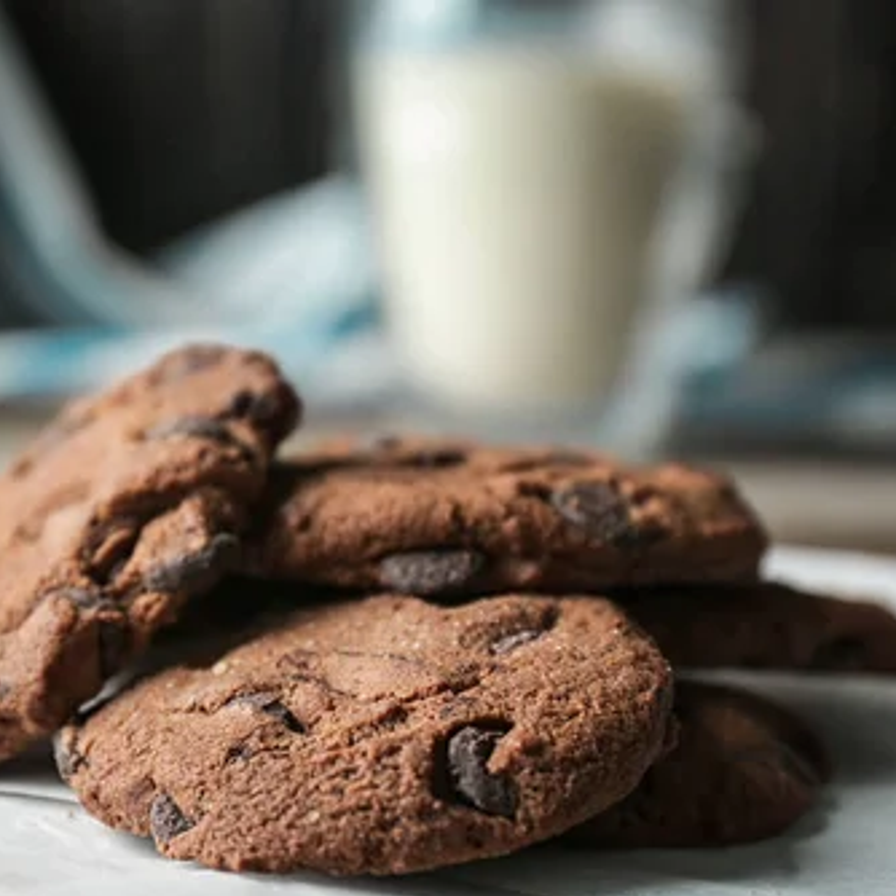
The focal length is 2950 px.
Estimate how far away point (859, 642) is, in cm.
39.6
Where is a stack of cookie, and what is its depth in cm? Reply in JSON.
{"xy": [352, 637], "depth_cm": 36.8}
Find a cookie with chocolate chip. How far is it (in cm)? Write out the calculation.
Pixel: (379, 736)
Opposite edges: (63, 773), (669, 698)
Apparent span = √((669 − 63)² + (773 − 698)²) = 611 px
Actual span ≈ 7.2 cm
Distance from the camera = focal length × actual span / apparent span = 2950 × 7.2 / 611 = 34.8 cm
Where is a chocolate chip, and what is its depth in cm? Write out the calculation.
Pixel: (430, 572)
Opposite edges: (379, 575), (484, 564)
Apparent span = √((484 − 379)² + (575 − 564)²) = 106 px
Actual span ≈ 1.3 cm
Distance from the camera = focal length × actual span / apparent span = 2950 × 1.3 / 106 = 36.2 cm
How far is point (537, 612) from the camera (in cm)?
37.0
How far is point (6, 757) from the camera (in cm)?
37.5
